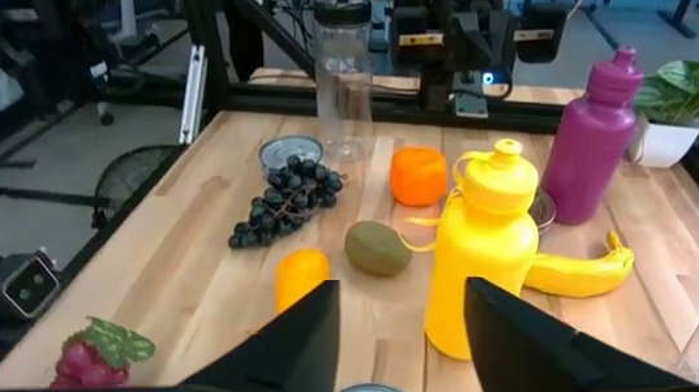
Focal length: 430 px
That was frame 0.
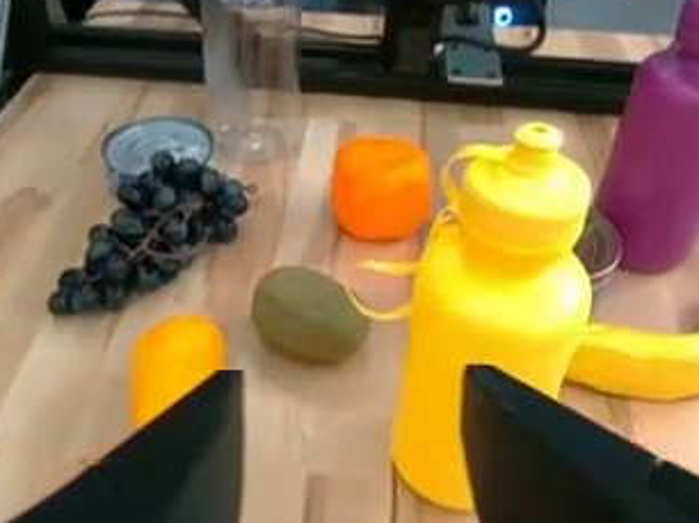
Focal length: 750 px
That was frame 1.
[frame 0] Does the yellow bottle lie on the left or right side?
right
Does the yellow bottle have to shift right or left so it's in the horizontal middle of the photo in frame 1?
left
